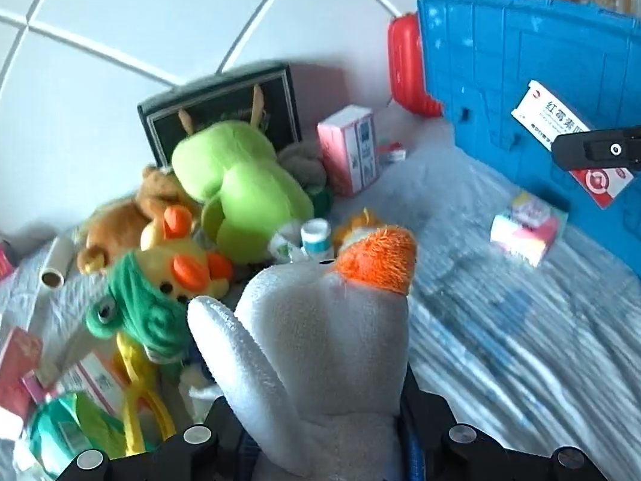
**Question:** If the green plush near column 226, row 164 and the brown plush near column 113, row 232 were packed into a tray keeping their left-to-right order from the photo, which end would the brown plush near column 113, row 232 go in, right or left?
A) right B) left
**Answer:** B

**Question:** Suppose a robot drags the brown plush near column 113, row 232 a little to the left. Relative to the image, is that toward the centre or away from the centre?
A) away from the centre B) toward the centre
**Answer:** A

